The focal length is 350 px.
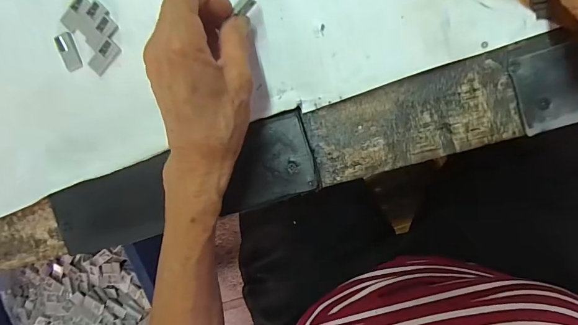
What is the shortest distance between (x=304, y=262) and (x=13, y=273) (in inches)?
18.73

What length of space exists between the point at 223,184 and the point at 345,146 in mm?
93

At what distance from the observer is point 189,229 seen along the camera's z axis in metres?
0.214

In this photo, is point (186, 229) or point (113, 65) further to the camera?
point (113, 65)

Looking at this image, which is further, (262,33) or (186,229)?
(262,33)

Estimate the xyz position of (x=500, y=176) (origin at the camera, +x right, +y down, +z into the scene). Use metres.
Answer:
(0.203, 0.013, 0.335)

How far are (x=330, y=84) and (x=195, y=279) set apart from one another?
159 millimetres

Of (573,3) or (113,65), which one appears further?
(113,65)

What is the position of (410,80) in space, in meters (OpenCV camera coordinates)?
(0.084, -0.057, 0.241)

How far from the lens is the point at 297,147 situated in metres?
0.248

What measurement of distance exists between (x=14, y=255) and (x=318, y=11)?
0.335 meters

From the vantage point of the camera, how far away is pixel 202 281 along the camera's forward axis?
9.13 inches

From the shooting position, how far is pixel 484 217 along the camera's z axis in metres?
0.340

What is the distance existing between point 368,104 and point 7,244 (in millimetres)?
337

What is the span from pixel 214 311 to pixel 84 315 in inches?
12.40

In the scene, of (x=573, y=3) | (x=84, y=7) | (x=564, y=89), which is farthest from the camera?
(x=84, y=7)

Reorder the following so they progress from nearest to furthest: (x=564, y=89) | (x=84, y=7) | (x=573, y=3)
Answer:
(x=573, y=3) → (x=564, y=89) → (x=84, y=7)

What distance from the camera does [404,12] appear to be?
23.1 centimetres

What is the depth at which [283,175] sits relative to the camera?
0.252 m

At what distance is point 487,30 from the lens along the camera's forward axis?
8.96 inches

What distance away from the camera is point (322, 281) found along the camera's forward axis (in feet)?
1.095

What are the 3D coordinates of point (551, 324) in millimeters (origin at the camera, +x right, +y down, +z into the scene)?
(170, 105, 226)

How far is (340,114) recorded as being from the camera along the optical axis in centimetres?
25.1
